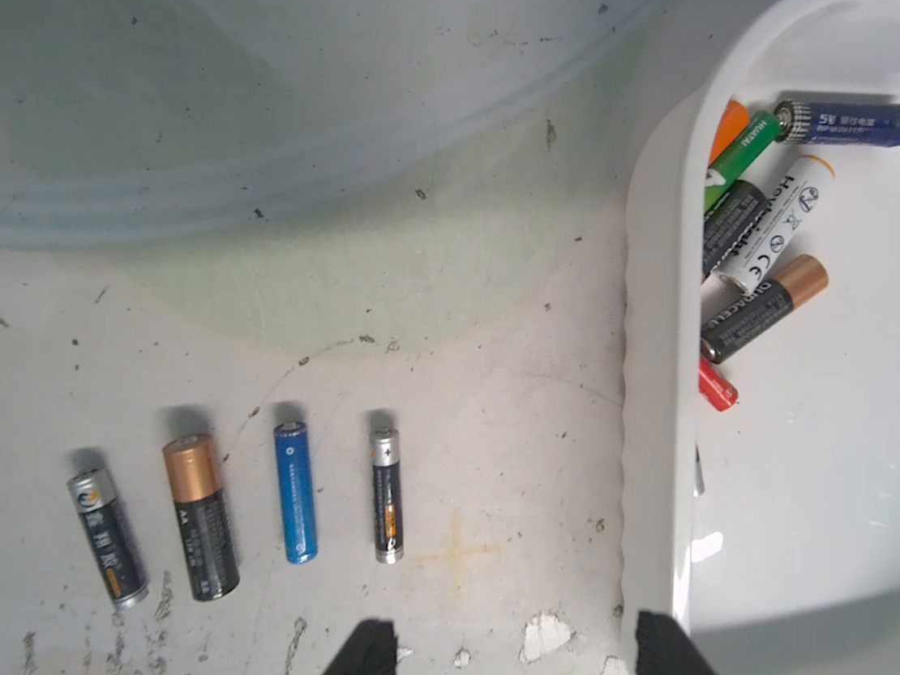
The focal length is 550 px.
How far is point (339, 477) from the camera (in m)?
0.187
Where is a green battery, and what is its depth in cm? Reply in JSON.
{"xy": [761, 134], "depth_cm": 18.3}
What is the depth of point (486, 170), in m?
0.180
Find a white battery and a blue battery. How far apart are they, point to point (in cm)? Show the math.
White battery: pixel (804, 182), depth ~ 18.9 cm
Blue battery: pixel (291, 438), depth ~ 17.3 cm
Offset across the image ~ 18.9 cm
Depth offset = 18.9 - 17.3 = 1.6 cm
Total distance = sqrt(offset across the image**2 + depth offset**2) = sqrt(18.9**2 + 1.6**2) = 19.0 cm
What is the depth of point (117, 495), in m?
0.176
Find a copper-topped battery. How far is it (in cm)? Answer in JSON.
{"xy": [188, 452], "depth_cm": 16.6}
